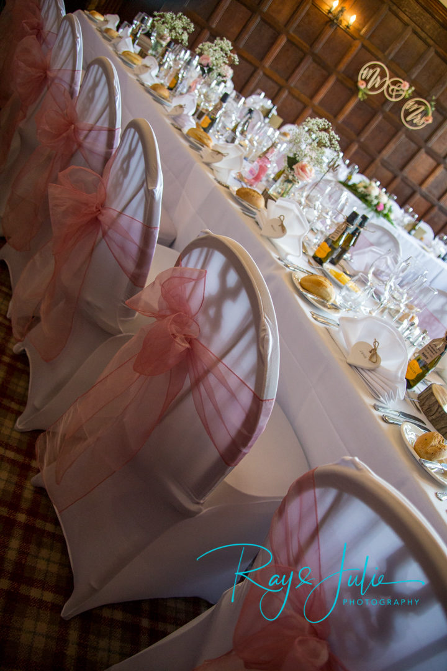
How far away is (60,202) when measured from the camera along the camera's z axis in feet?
4.47

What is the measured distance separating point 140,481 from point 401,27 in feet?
23.7

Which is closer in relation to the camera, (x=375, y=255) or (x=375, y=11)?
(x=375, y=255)

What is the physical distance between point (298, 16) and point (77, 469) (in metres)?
6.80

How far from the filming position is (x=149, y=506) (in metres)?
1.13

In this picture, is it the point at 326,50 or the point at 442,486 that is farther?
the point at 326,50

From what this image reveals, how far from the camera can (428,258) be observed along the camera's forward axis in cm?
488

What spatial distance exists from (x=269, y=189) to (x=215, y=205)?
680 mm

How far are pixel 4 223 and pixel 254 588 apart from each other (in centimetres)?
187

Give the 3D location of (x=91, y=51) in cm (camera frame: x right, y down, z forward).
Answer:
(-108, -232, 403)

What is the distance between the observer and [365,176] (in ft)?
23.6

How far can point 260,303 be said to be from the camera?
835mm

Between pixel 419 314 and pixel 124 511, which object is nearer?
pixel 124 511

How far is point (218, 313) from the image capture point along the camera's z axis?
93 cm

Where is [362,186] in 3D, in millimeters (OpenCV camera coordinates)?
(1382, -1487, 4906)

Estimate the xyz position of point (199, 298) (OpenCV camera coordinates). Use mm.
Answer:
(-48, -74, 981)

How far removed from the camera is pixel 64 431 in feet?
4.10

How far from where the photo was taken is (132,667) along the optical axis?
1106mm

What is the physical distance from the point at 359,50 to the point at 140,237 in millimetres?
6610

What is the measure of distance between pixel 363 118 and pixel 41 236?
20.2 feet

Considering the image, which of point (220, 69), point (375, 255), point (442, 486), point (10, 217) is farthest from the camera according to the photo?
point (220, 69)

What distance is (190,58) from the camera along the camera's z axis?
4.08m

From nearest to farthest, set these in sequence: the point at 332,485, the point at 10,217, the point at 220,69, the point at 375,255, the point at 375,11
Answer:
the point at 332,485, the point at 10,217, the point at 375,255, the point at 220,69, the point at 375,11
